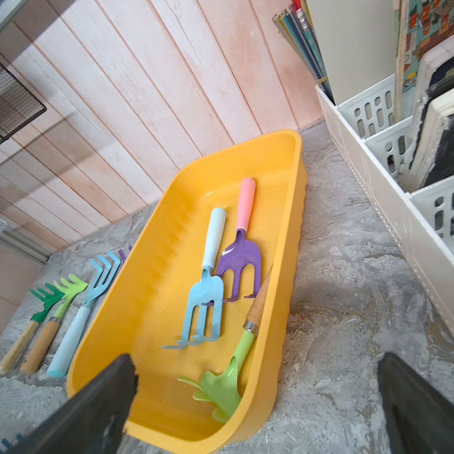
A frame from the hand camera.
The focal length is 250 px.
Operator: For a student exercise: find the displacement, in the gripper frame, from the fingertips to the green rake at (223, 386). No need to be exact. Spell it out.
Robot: Left four centimetres, down sixteen centimetres, forward nine centimetres
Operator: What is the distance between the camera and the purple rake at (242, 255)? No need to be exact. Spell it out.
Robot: Thirty-four centimetres
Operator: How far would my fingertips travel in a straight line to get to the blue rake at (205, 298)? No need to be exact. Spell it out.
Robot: Twenty-five centimetres
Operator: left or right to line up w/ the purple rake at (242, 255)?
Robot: Left
